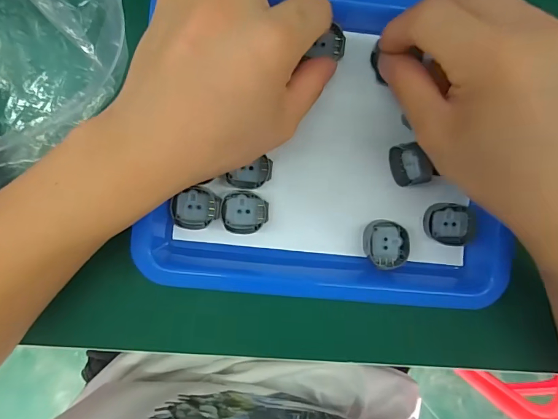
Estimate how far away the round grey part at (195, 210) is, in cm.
22.5
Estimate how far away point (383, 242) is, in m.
0.229
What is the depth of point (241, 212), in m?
0.228
